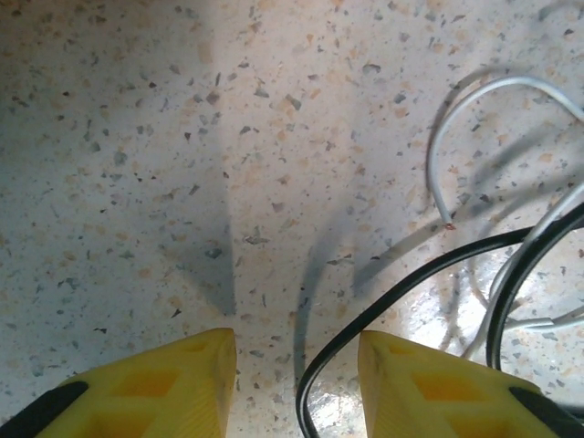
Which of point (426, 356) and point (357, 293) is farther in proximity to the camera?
point (357, 293)

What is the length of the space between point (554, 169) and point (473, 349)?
54 millimetres

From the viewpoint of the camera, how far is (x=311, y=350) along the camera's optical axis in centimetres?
9.9

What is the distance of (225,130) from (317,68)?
2.8 centimetres

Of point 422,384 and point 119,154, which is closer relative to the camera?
point 422,384

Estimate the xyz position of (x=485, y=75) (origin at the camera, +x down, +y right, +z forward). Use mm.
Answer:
(-37, 51, 92)

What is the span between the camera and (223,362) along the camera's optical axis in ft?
0.267

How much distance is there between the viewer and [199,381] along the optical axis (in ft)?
0.214

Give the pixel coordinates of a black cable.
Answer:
(401, 288)

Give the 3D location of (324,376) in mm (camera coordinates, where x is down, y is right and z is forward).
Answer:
(44, 9, 100)

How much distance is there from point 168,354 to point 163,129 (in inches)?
2.18

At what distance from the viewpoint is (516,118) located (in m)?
0.093

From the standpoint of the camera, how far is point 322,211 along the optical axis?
0.311 ft

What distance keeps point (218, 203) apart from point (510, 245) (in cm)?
8.0

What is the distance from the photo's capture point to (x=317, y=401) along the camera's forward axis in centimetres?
10.0

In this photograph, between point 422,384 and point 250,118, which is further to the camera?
point 250,118

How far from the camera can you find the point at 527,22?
0.090m

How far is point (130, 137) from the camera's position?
92mm
